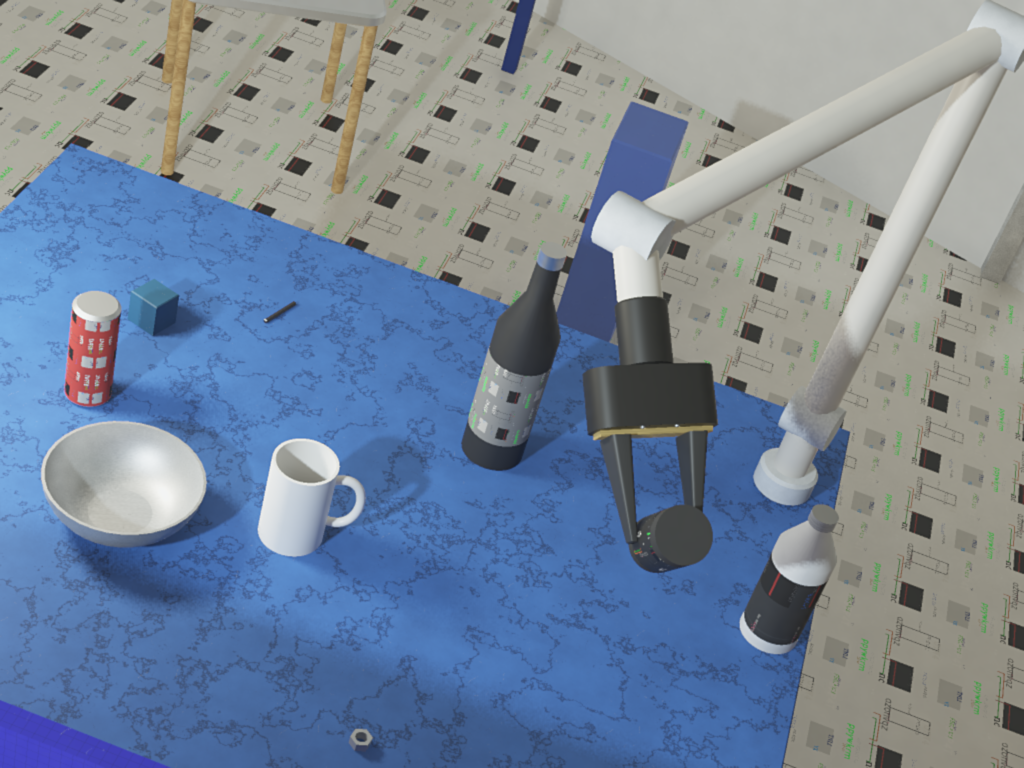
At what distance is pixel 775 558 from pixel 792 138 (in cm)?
46.2

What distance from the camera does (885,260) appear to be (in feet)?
6.455

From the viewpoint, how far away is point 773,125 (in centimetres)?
453.4

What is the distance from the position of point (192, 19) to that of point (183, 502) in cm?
195.6

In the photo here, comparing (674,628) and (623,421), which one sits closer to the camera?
(623,421)

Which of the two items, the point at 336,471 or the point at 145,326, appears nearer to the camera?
the point at 336,471

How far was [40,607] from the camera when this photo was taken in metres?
1.754

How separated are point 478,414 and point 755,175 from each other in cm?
49.0

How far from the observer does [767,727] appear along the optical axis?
1.862 m

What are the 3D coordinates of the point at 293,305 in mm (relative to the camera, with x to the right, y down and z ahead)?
(-278, -100, 2213)

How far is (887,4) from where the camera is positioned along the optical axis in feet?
13.805

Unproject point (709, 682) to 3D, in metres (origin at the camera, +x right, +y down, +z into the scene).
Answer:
(0.215, 0.324, 1.892)

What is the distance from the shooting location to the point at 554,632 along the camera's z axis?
6.213ft

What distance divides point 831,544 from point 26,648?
84.1 centimetres

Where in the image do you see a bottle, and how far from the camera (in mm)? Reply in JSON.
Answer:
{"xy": [672, 539], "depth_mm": 1575}

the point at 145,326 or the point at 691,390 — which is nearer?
the point at 691,390

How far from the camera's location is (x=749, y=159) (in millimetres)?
1712

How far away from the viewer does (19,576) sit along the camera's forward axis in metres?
1.777
